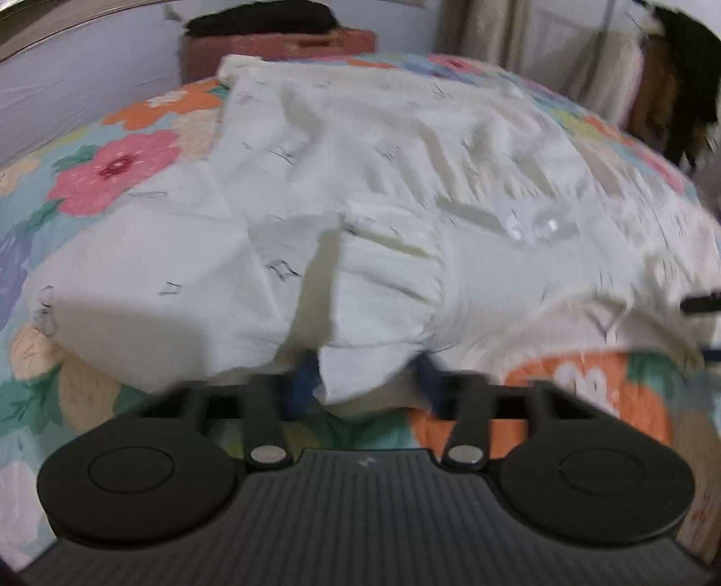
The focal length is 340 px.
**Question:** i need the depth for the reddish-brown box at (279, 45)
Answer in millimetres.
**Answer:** 556 mm.

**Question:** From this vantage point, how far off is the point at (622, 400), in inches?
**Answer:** 6.5 in.

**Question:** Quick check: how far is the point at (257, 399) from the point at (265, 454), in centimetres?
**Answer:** 2.4 cm.

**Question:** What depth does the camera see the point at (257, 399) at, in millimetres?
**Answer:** 84 mm.

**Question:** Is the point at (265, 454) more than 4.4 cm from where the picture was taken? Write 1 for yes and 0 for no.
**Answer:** 1

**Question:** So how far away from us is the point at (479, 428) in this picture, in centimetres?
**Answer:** 7.1 cm.

